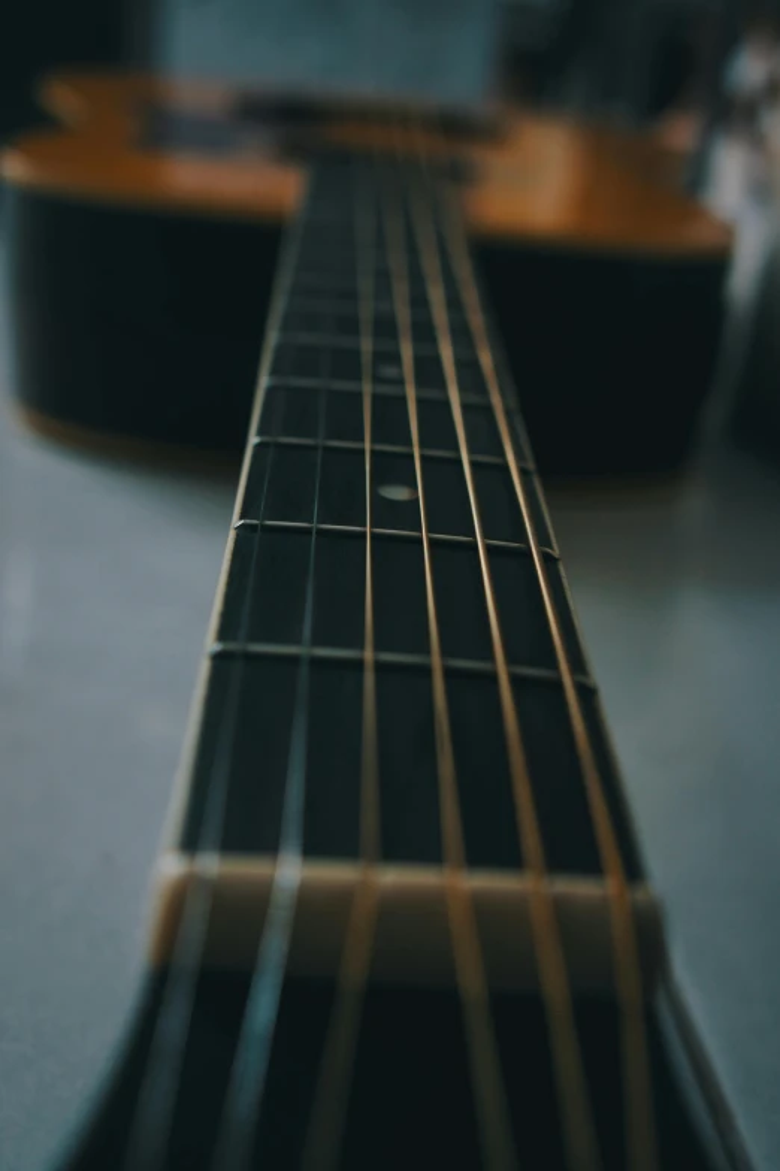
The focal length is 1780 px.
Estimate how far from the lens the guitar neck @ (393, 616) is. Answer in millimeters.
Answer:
330 mm
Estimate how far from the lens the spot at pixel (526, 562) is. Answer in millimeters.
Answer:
363 mm
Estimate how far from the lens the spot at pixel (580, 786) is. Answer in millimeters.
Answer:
292 mm
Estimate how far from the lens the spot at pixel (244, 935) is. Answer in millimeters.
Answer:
266 mm
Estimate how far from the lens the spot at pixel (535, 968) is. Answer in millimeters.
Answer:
267 mm
